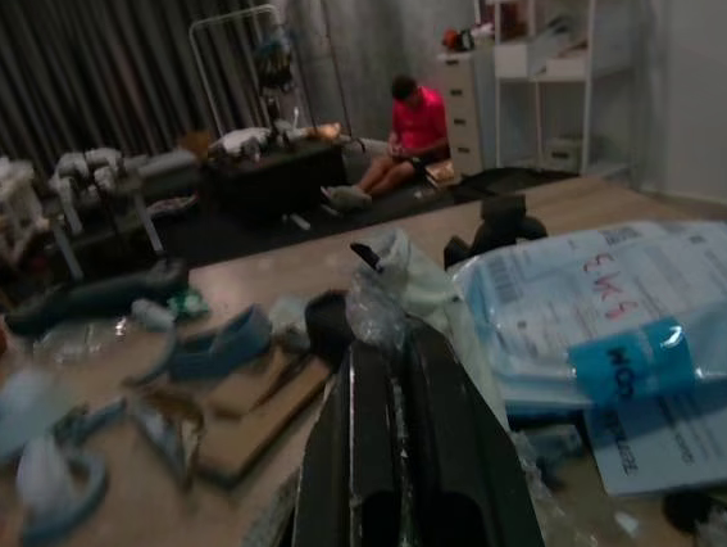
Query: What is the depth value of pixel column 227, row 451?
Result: 33.3 cm.
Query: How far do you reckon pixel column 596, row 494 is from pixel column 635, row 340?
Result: 8.0 cm.
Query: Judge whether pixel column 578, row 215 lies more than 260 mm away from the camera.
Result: Yep.
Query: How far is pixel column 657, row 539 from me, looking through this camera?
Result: 24.2 cm.
